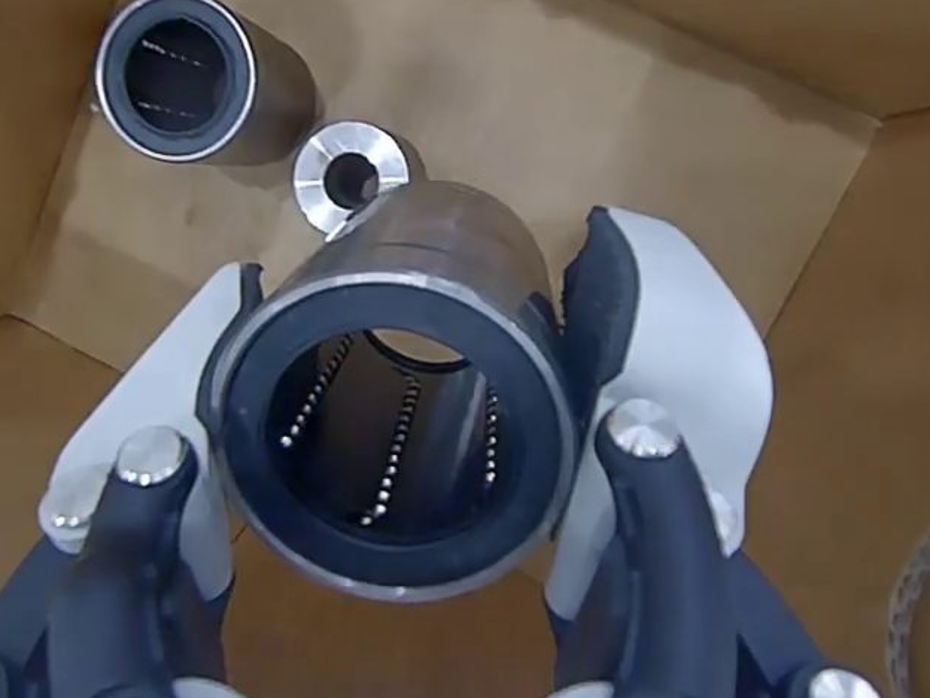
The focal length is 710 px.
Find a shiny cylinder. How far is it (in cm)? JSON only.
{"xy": [194, 84], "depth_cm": 22.4}
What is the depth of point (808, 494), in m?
0.19
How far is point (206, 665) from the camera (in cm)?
7.6
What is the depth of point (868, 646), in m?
0.15
